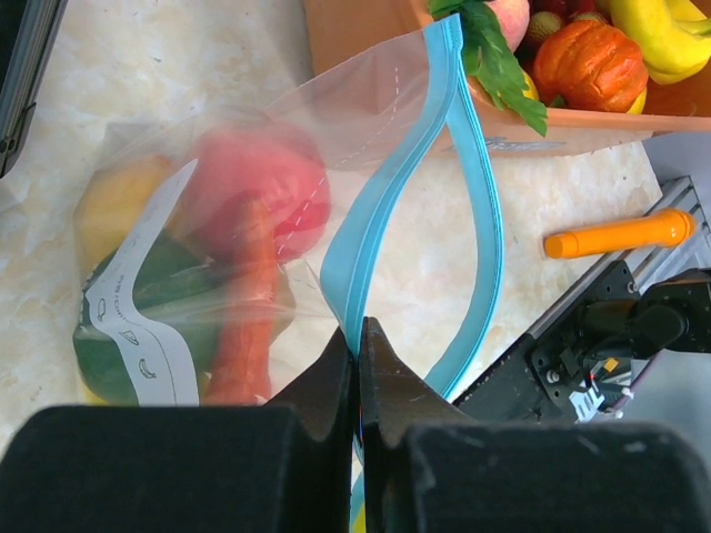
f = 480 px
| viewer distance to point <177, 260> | 211 mm |
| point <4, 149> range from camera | 235 mm |
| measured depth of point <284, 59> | 386 mm |
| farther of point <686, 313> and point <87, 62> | Point <686, 313> |
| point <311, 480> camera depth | 45 mm |
